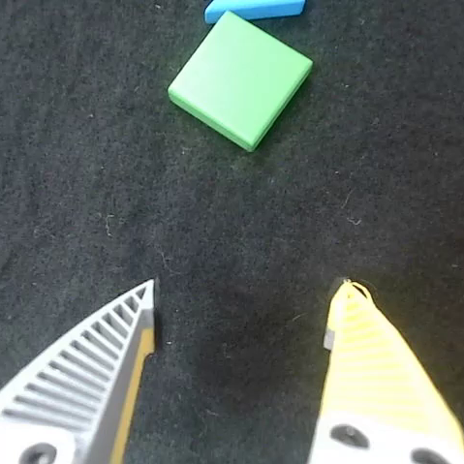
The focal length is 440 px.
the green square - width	0.036 m.
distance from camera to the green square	0.149 m.
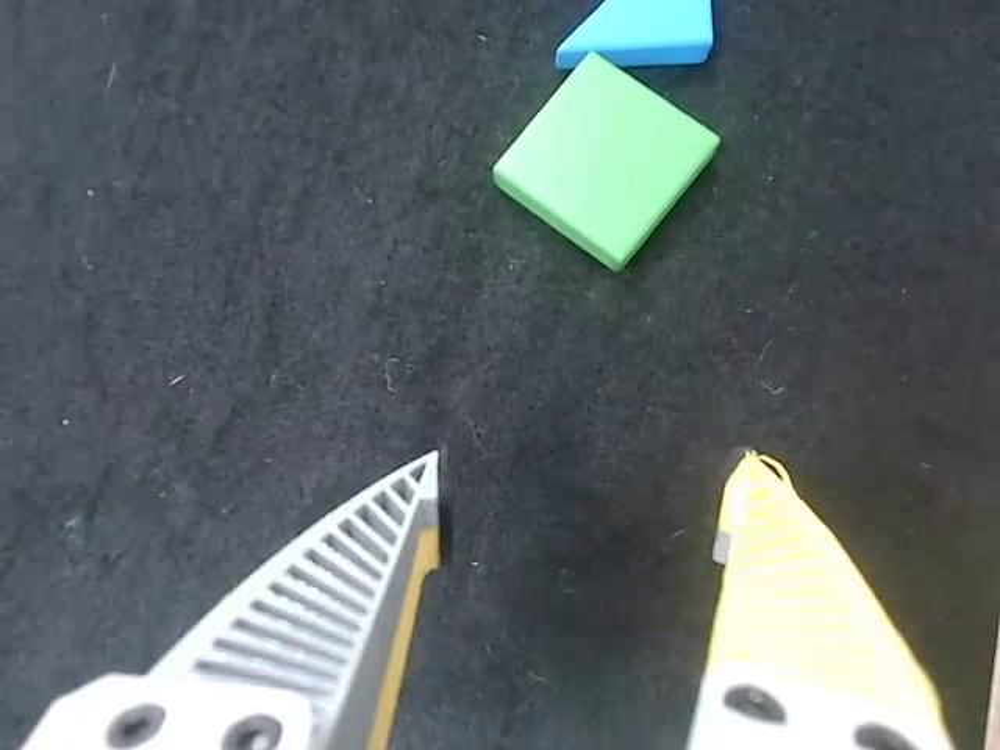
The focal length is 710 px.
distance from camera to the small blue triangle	0.161 m.
